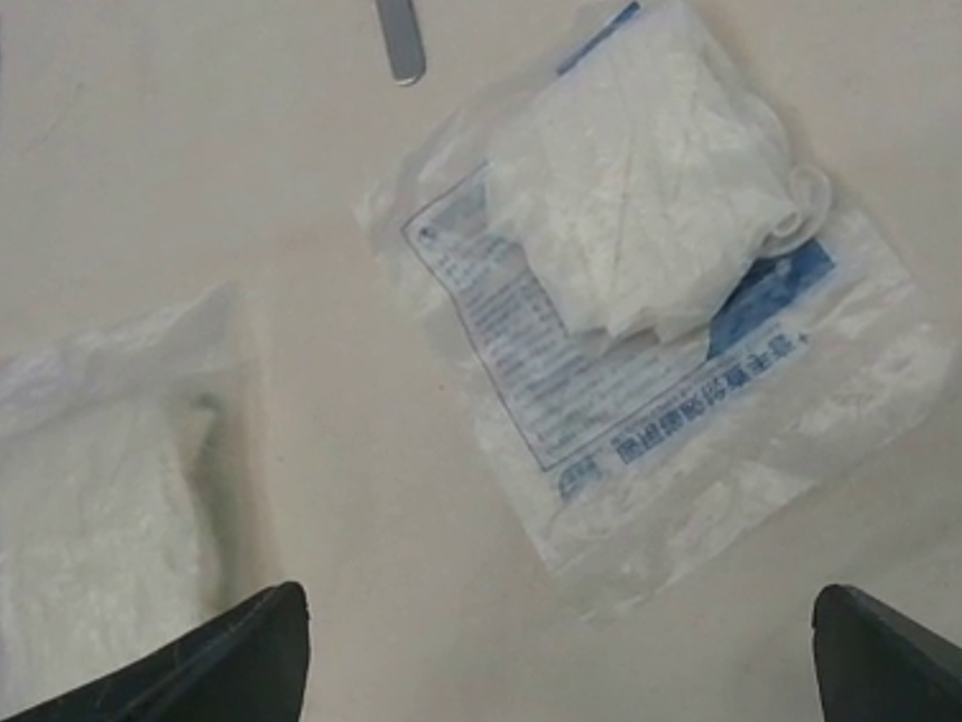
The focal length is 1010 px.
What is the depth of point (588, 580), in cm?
23.1
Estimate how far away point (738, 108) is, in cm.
22.1
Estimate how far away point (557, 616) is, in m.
0.23
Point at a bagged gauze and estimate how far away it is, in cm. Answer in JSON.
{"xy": [641, 179], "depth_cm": 22.6}
